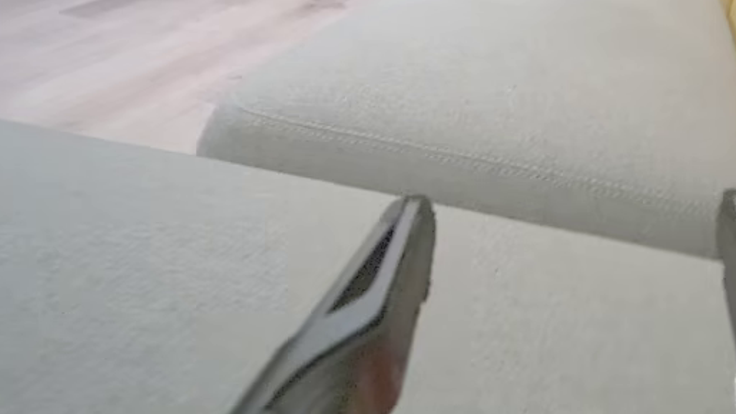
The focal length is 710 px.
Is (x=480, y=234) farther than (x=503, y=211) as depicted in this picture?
No

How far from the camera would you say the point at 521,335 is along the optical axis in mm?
350

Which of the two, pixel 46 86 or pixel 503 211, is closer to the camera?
pixel 503 211

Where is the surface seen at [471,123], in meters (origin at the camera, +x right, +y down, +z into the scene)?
(0.091, -0.073, 0.638)

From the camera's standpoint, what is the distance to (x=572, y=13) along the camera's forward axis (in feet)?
2.953

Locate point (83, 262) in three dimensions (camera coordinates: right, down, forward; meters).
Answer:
(-0.134, 0.025, 0.402)

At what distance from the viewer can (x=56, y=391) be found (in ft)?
1.077

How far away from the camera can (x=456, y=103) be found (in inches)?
26.08

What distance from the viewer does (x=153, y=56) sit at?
65.15 inches

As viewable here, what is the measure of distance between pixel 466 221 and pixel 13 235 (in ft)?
0.776

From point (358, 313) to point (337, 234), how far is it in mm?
342

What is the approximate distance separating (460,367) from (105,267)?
0.606ft

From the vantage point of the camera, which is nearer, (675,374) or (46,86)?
(675,374)

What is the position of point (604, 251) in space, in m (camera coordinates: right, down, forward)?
(0.141, 0.029, 0.419)

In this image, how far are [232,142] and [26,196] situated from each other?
25.0 cm

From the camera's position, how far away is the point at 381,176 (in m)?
0.646

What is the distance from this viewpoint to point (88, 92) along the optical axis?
1486 mm

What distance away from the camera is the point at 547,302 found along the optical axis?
0.373 meters

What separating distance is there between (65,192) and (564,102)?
1.356ft

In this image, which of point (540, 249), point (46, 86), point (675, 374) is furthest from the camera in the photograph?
point (46, 86)

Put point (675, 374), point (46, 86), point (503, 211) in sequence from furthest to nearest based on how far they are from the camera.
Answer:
point (46, 86) → point (503, 211) → point (675, 374)

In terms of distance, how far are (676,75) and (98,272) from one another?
61.2 cm

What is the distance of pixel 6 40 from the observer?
1.681m
